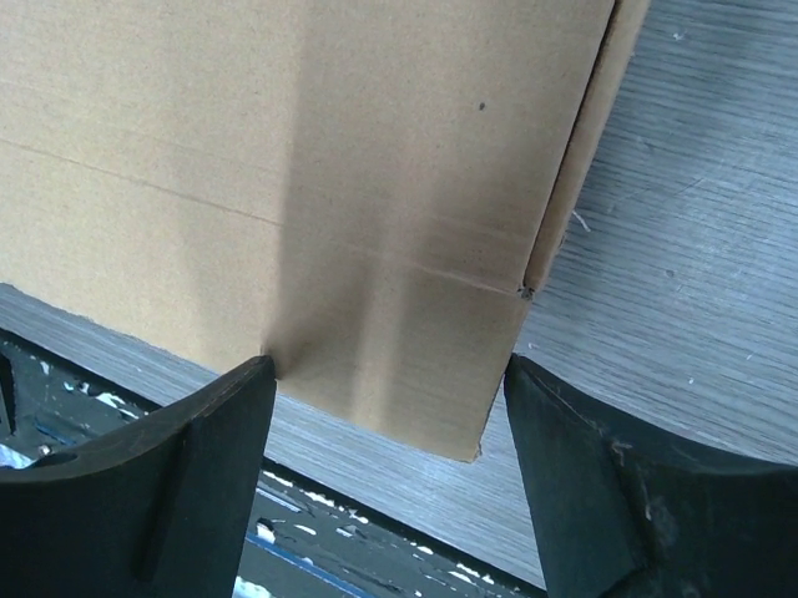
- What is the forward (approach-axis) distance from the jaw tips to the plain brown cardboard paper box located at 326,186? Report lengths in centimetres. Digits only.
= 1.8
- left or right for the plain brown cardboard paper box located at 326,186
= left
